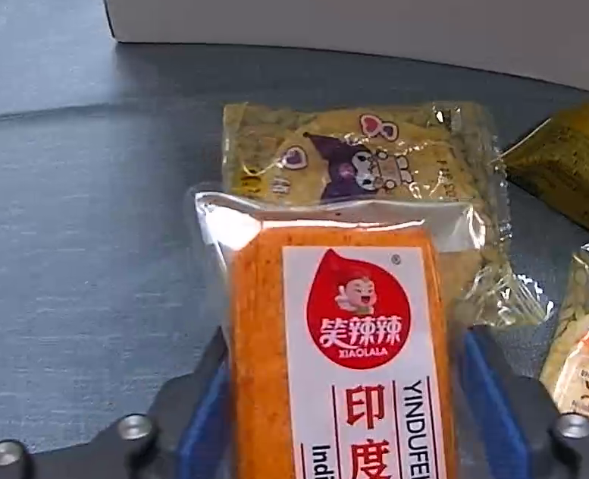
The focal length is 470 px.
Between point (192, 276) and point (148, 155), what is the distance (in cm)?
5.0

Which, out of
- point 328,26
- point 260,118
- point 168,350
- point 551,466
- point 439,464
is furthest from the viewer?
point 328,26

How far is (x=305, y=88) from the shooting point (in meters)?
0.181

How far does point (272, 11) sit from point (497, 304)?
0.459 feet

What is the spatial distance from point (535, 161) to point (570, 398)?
85 millimetres

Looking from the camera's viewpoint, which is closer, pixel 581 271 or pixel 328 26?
pixel 581 271

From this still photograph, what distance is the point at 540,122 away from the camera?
18.2 centimetres

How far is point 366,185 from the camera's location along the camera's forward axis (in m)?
0.139

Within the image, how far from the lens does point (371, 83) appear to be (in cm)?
18.4

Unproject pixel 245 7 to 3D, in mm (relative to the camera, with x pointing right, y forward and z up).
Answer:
(-22, 171, 92)

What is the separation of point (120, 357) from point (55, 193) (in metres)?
0.066

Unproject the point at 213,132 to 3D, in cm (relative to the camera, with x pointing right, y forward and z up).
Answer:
(-3.1, 16.9, 3.9)

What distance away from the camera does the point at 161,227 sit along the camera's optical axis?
15.1 cm

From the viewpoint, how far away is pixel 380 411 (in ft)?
0.330

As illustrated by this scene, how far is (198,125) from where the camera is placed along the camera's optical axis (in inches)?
6.69

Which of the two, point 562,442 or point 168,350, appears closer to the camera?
point 562,442

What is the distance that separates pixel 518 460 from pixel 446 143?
0.358ft

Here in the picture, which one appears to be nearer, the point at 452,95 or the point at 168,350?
the point at 168,350

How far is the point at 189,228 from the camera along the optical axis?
5.97 inches

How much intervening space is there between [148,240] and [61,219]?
3.5 centimetres

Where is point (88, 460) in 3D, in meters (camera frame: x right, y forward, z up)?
(-0.038, 0.072, -0.040)

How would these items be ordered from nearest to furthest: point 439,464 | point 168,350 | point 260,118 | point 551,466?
point 551,466 → point 439,464 → point 168,350 → point 260,118

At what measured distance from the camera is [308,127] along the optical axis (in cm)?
14.9
